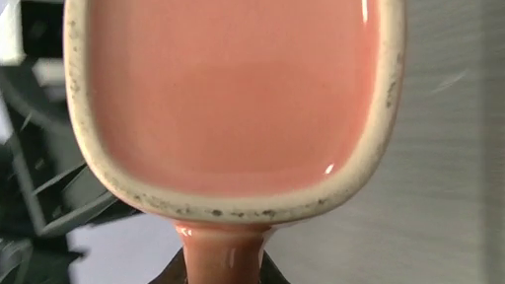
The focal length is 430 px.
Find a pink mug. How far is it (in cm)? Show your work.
Position in the image: (235, 64)
Edges: (78, 140), (388, 140)
Apparent span = 388 − 78 = 310 px
Physical span ≈ 5.9 cm
Distance from the camera = focal length × physical span ÷ apparent span = 430 × 5.9 ÷ 310 = 8.2 cm
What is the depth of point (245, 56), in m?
0.080
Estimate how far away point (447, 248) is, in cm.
36.8
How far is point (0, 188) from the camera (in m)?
0.308
